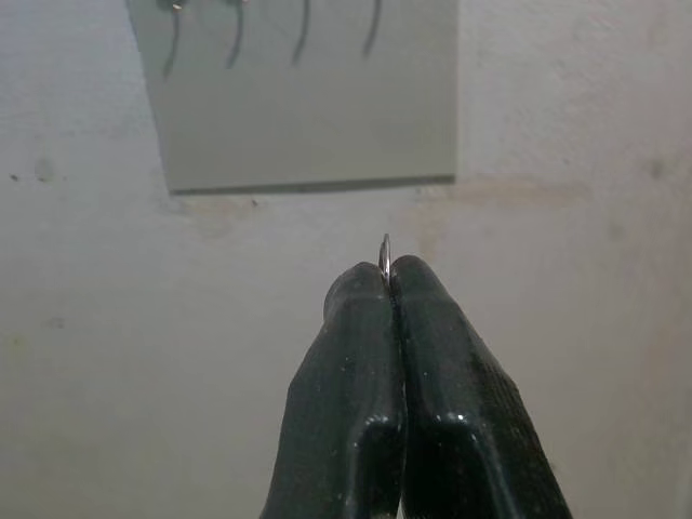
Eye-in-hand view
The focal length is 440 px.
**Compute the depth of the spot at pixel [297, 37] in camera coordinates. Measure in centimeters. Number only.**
36.7

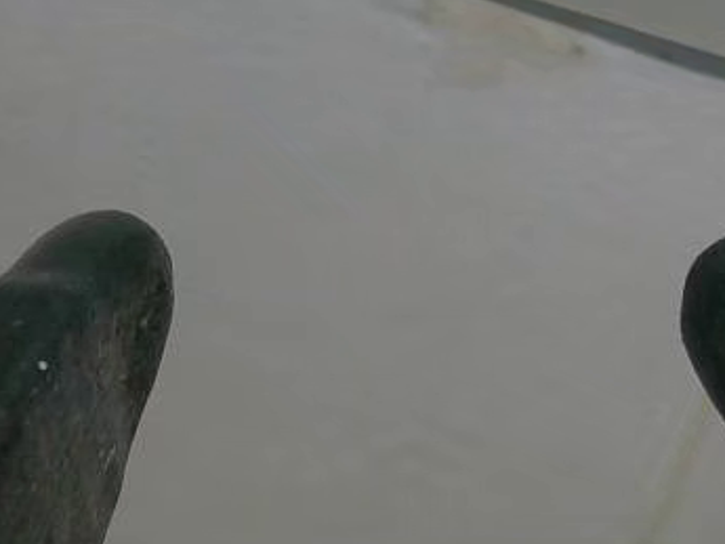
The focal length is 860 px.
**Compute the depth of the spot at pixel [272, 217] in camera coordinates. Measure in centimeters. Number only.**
46.2

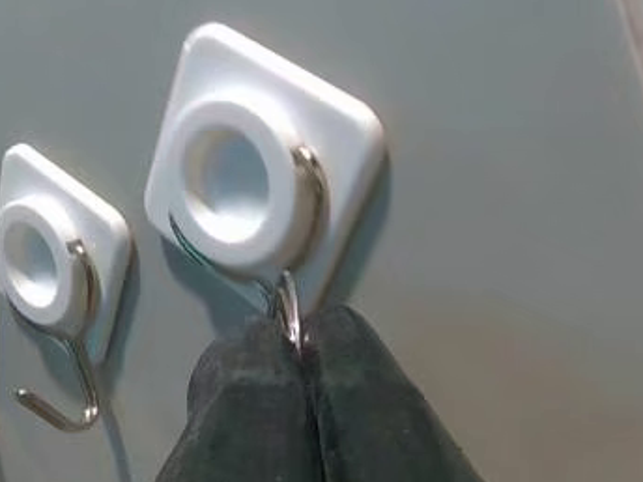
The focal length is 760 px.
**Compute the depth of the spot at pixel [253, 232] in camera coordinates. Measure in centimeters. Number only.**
12.5

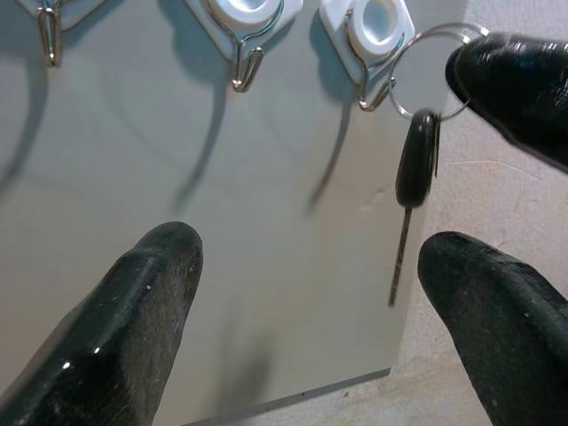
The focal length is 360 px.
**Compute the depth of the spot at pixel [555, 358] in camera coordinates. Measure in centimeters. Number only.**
5.9

